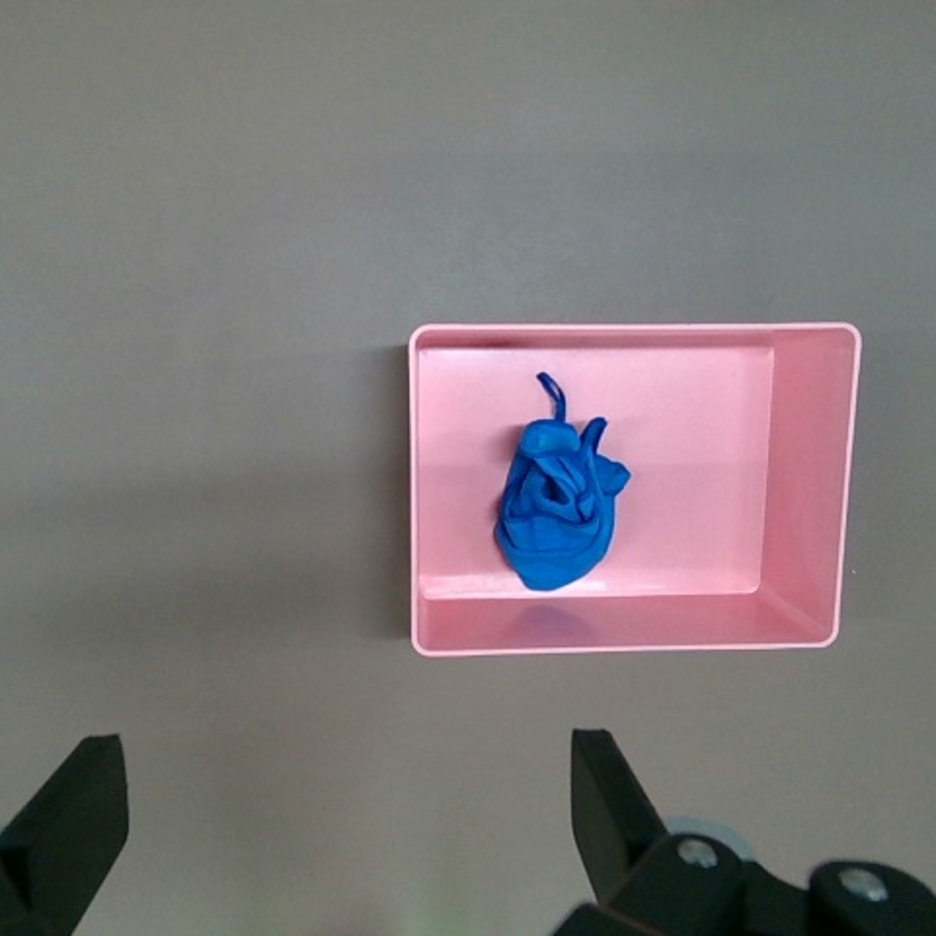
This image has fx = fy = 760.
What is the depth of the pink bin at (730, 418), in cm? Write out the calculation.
Physical size ≈ 33.3 cm
Opposite edges: (412, 490), (847, 488)
Apparent size = √((847 - 412)² + (490 - 488)²) = 435 px
Depth = focal length · physical size / apparent size = 760 · 33.3 / 435 = 58.2 cm
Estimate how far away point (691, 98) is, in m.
0.594
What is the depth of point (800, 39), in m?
0.588
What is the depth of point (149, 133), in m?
0.591
